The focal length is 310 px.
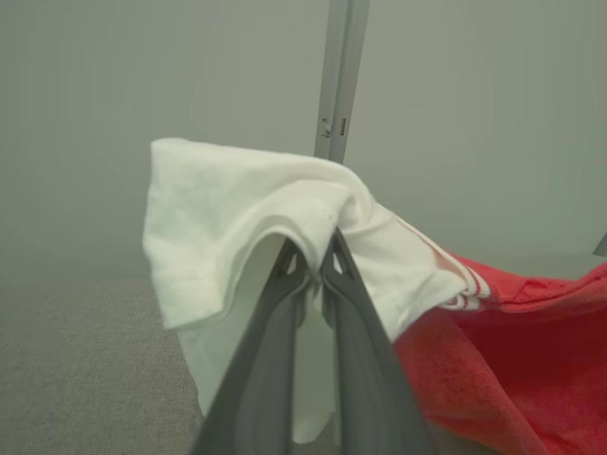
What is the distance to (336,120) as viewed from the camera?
611 millimetres

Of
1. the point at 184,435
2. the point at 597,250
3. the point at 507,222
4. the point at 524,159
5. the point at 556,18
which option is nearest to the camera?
the point at 184,435

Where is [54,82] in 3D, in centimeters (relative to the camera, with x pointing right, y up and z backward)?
(-39.5, 23.1, -47.0)

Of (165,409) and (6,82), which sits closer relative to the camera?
(165,409)

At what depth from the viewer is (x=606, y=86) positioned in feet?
2.23

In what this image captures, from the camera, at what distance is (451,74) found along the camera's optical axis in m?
0.60

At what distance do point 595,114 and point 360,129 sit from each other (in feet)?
1.99

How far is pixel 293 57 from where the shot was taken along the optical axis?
0.52 metres

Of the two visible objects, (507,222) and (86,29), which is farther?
(507,222)

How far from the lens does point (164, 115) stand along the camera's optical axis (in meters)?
0.53

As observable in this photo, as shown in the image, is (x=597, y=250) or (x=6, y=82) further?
(x=597, y=250)

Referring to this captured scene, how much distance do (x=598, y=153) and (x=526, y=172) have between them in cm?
22.1

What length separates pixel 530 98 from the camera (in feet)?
2.17

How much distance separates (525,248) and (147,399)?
104.7 cm

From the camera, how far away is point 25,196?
21.69 inches

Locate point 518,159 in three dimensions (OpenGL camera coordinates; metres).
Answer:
(0.531, 0.168, -0.743)

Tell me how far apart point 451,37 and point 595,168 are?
60.0cm

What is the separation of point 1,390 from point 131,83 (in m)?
0.45

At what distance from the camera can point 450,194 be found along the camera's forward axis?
0.76 metres

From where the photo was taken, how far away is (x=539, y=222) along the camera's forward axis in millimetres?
874

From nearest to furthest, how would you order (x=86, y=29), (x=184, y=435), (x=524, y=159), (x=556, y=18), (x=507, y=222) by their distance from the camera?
(x=184, y=435), (x=86, y=29), (x=556, y=18), (x=524, y=159), (x=507, y=222)

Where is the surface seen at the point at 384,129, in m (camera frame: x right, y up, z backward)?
(0.170, 0.207, -0.641)

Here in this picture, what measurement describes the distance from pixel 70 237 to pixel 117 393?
491mm
